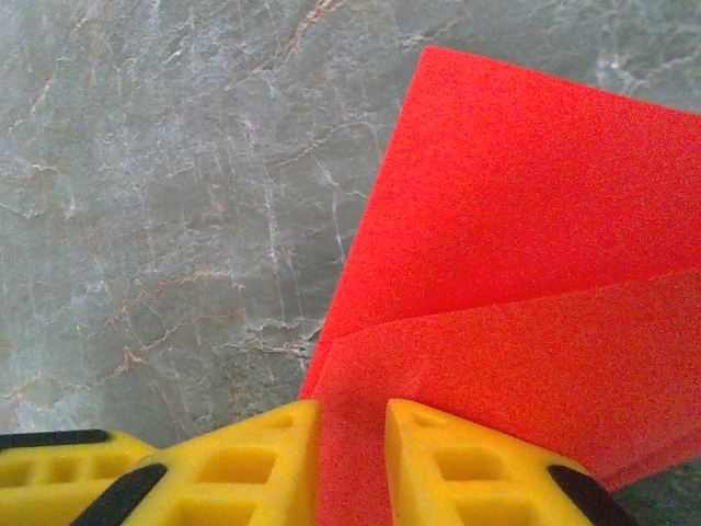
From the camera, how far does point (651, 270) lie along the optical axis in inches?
2.54

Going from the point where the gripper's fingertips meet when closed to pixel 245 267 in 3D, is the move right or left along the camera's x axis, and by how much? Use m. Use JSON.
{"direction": "left", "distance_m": 0.030}

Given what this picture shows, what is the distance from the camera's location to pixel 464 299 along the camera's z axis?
3.17 inches

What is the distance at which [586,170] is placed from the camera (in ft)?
0.22

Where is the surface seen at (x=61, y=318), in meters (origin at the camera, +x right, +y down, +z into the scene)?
(-0.130, 0.026, 0.189)

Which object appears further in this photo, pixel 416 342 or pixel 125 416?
pixel 125 416

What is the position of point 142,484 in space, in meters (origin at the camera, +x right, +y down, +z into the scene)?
(-0.029, 0.031, 0.059)

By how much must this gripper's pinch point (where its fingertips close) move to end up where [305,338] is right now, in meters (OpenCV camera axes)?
(-0.013, -0.016, 0.014)

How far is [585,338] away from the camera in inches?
2.71

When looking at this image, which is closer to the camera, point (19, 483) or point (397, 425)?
point (397, 425)

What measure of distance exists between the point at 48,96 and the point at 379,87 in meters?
0.16

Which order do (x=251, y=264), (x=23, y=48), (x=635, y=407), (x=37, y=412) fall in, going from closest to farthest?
(x=635, y=407) → (x=251, y=264) → (x=23, y=48) → (x=37, y=412)

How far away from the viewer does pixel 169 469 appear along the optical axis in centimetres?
6.3

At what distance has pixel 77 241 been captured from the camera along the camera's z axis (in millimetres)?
174

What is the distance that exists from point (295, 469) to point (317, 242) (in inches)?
2.08

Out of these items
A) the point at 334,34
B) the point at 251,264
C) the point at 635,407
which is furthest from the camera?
the point at 251,264

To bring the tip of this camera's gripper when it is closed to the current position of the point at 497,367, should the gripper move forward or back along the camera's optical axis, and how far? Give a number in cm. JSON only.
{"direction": "back", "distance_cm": 1.7}

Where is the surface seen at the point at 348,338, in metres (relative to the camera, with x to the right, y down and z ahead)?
(-0.001, 0.017, 0.095)

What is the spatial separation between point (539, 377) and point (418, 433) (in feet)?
0.07

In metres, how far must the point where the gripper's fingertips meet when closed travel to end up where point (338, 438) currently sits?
0.01

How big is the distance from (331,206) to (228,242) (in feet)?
0.12

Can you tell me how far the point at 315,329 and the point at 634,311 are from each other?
2.61 inches

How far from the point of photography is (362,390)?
0.09 meters

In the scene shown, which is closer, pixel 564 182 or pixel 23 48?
pixel 564 182

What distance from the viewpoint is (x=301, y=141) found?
10.3 centimetres

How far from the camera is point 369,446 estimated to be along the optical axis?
0.315ft
